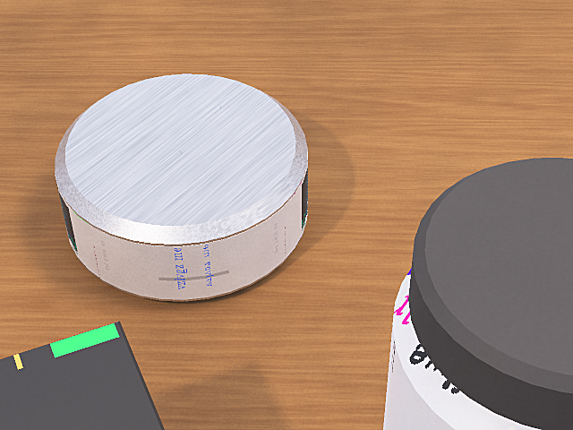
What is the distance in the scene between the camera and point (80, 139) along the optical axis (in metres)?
0.372

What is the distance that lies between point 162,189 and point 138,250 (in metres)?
0.022

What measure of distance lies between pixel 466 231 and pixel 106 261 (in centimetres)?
18.6

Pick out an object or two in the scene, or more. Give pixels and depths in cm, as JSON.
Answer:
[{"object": "can", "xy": [183, 186], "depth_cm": 35.5}]

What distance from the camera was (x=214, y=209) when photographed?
1.140 feet

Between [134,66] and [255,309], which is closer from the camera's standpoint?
[255,309]

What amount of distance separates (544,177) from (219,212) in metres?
0.157

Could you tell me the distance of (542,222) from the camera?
198 millimetres

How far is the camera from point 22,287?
372mm

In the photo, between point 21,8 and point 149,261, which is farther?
point 21,8

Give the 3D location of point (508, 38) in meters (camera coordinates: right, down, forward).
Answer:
(0.094, -0.075, 0.470)

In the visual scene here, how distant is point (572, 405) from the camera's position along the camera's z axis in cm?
17.6

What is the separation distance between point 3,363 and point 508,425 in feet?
0.447

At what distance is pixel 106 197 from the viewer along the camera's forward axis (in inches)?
13.85

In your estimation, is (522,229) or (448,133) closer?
(522,229)

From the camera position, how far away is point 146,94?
38.9 centimetres

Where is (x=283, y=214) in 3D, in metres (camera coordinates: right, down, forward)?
(-0.001, 0.000, 0.357)

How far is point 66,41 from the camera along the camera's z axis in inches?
18.56
